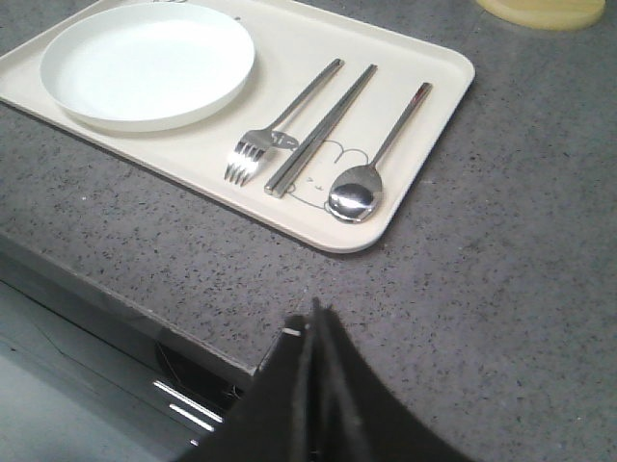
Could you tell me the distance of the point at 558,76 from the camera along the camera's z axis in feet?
1.499

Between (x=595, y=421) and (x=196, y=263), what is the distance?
247mm

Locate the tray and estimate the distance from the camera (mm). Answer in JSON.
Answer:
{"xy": [376, 232], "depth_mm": 316}

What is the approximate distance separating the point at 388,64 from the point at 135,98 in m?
0.235

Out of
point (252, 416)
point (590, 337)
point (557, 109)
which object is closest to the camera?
point (252, 416)

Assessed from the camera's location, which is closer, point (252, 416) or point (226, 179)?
point (252, 416)

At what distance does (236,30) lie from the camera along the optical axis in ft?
1.512

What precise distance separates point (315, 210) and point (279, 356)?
254 millimetres

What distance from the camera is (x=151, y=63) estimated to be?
0.443 metres

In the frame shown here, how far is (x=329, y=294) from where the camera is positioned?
0.987ft

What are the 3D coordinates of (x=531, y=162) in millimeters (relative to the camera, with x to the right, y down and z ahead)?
(180, -46, 381)

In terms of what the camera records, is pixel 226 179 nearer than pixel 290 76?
Yes

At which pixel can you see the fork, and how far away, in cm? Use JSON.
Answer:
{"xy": [258, 140], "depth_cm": 36.6}

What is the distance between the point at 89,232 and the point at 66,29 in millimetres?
233

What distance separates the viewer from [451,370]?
0.893 feet

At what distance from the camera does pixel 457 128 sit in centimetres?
40.4

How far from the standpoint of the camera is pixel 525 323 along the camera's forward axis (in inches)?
11.48

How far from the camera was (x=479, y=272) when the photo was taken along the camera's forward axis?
0.314m

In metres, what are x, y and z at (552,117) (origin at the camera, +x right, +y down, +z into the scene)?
(0.215, -0.089, 0.416)
